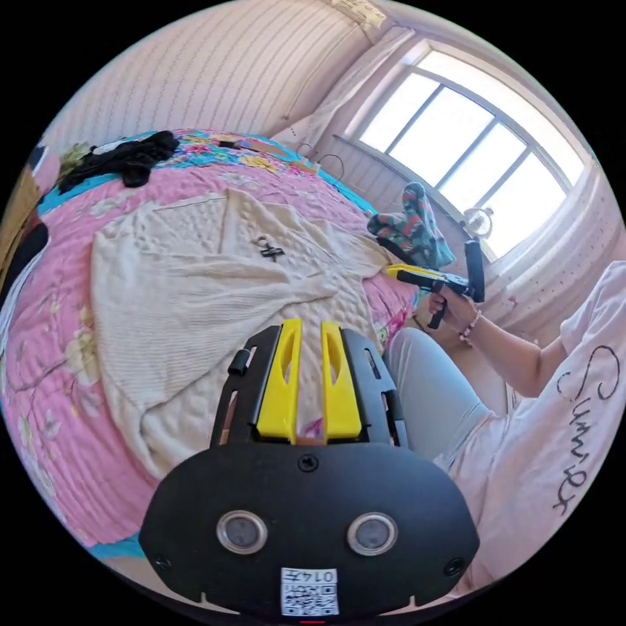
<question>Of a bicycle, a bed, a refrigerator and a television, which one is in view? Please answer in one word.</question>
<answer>Bed</answer>
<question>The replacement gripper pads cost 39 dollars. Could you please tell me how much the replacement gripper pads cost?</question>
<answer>The replacement gripper pads cost 39 dollars.</answer>
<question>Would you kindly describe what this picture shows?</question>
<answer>A fisheye view shows a black and yellow gripper over a knitted garment spread on a floral-covered bed, with a person holding another gripper device near a bright window.</answer>
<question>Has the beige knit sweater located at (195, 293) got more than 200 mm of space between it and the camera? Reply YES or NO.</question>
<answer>YES</answer>
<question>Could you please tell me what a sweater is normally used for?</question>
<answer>A sweater is normally worn on the upper body to keep warm.</answer>
